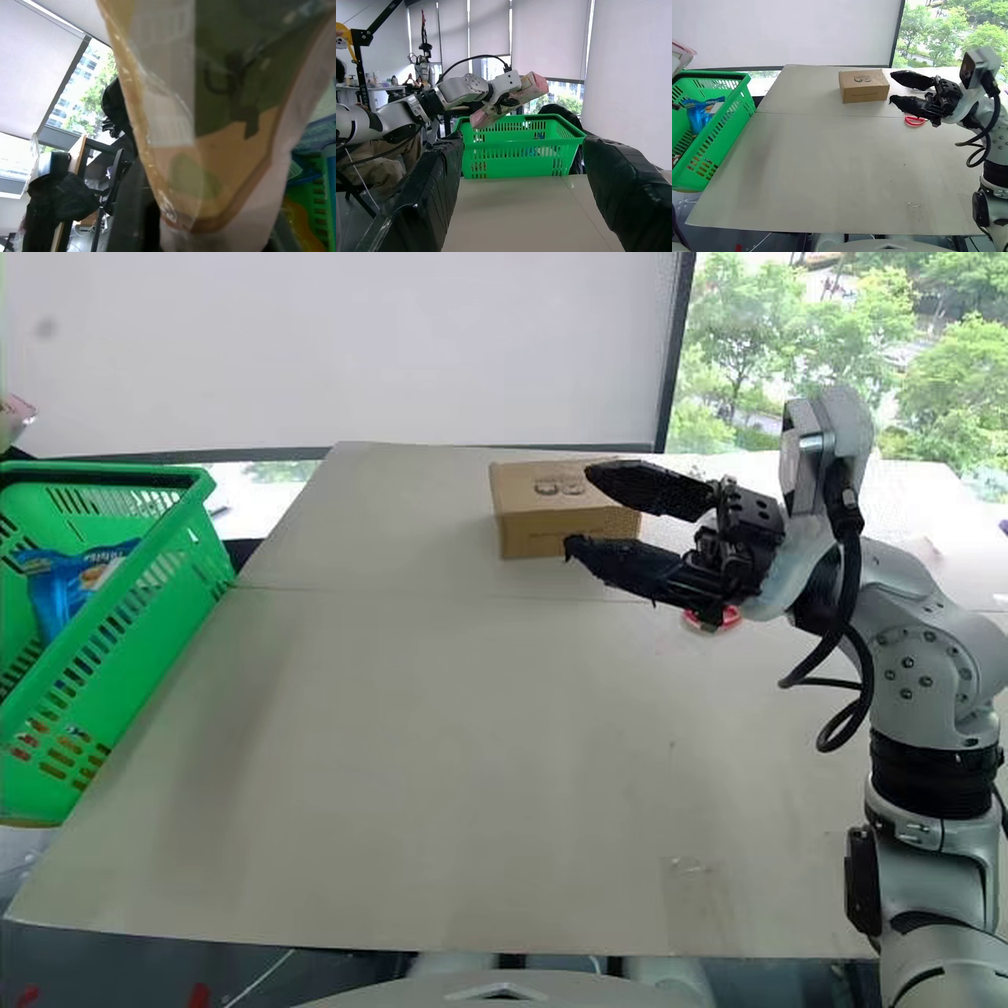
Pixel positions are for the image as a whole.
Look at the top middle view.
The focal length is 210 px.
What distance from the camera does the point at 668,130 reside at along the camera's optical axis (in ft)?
2.446

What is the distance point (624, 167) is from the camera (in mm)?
68

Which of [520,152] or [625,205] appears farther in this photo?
[520,152]

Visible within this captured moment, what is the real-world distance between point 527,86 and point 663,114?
2.037 feet

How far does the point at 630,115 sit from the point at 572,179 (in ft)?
1.667

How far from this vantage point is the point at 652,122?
799 millimetres

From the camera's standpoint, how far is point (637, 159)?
6.8 cm

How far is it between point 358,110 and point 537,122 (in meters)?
0.632

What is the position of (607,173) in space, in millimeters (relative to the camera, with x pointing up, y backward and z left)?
(-18, -77, -40)

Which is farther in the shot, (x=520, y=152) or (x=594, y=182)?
(x=520, y=152)

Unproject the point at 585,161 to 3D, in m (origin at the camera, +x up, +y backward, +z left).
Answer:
(-0.017, -0.097, -0.040)

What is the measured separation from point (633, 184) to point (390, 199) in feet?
0.242

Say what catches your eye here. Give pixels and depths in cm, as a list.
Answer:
- basket (520, 152): 59.1 cm
- long pink carton pack (527, 87): 47.3 cm

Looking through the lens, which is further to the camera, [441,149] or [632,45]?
[632,45]

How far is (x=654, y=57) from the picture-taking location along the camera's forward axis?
2.604 ft

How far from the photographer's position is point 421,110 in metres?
0.399

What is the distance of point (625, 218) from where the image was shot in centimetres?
6.7

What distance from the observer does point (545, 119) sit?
84.1 centimetres
